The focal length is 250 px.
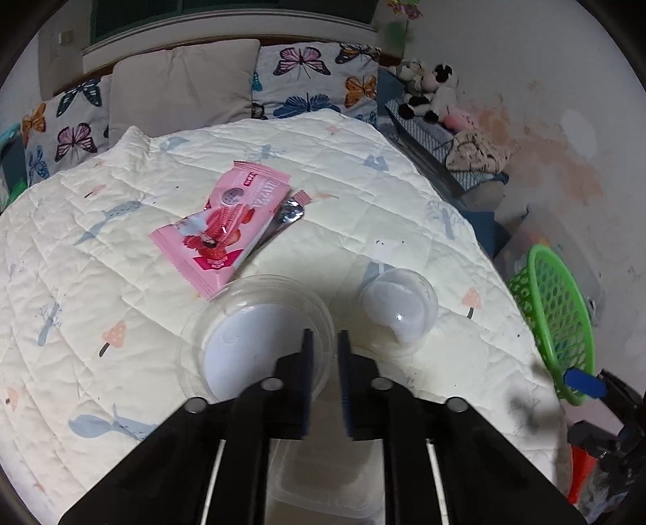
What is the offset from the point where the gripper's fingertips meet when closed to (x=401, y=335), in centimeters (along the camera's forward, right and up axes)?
(4.7, 6.0, -1.1)

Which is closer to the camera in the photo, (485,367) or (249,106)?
(485,367)

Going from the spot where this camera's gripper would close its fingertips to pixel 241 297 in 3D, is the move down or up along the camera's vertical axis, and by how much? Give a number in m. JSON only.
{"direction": "up", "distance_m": 0.020}

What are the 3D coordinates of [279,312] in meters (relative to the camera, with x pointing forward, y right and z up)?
(0.155, -0.027, -0.024)

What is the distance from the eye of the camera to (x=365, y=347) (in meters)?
0.168

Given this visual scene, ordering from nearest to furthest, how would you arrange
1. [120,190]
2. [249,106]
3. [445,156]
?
[120,190], [249,106], [445,156]

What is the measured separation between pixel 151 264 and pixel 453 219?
0.325 meters

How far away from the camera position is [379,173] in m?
0.298

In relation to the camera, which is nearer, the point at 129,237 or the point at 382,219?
the point at 129,237

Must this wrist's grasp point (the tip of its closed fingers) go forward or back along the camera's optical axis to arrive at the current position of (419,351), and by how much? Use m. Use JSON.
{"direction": "forward", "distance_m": 0.042}

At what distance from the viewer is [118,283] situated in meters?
0.154

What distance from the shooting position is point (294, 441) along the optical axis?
125 mm

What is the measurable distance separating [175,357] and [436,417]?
0.502ft

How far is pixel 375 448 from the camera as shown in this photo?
0.129m

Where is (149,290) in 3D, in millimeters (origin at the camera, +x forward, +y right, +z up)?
(158, -132, -12)

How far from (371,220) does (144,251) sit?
0.216 meters

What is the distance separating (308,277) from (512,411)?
224 mm

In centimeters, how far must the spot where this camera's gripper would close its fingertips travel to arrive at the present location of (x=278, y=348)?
2.9

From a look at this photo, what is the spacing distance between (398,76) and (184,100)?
99.3cm

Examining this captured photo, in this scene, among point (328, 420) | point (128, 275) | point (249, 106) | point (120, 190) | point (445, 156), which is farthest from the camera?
point (445, 156)

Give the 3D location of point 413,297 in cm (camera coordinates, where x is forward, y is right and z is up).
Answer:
(19.9, 7.6, -1.9)

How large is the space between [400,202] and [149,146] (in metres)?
0.360

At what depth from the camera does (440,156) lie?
870 millimetres

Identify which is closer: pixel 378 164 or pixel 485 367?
pixel 485 367

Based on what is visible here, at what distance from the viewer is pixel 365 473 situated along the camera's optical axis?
4.65 inches

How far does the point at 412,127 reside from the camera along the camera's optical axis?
3.189 feet

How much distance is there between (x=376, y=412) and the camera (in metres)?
0.069
